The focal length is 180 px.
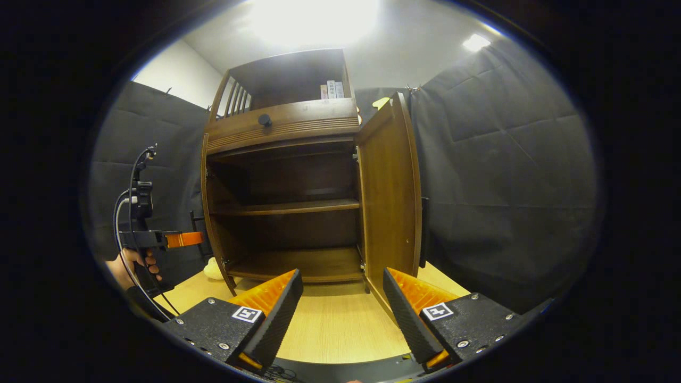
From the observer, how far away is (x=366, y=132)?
1.275 feet

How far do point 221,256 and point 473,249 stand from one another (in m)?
1.08

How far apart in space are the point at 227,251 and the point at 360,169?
1.929 ft

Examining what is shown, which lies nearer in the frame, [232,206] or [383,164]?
[383,164]

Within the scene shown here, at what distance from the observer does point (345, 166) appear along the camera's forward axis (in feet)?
2.52

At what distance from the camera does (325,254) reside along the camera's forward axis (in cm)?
73.4

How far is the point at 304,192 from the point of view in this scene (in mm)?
778

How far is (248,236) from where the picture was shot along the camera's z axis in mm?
709

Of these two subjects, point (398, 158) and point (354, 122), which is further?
point (354, 122)

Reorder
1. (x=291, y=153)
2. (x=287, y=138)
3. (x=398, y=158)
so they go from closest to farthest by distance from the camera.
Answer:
1. (x=398, y=158)
2. (x=287, y=138)
3. (x=291, y=153)

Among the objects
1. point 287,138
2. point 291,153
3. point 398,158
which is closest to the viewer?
point 398,158

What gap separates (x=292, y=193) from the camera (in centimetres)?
77.5

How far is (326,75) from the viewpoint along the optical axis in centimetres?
67.4

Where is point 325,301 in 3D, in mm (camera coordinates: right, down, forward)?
(-55, 427, 494)

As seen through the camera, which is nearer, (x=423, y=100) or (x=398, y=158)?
(x=398, y=158)

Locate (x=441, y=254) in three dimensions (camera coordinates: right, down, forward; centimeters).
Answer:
(59.4, 39.5, 82.9)

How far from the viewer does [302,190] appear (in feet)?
2.55

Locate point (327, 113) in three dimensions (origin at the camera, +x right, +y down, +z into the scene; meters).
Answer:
(-0.043, -0.287, 0.465)

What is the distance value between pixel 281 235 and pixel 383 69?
1.80 meters

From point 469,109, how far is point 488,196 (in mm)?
522

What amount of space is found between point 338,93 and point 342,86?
0.06 metres

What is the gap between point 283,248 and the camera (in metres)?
0.81

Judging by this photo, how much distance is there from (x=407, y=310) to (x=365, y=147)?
40.7cm
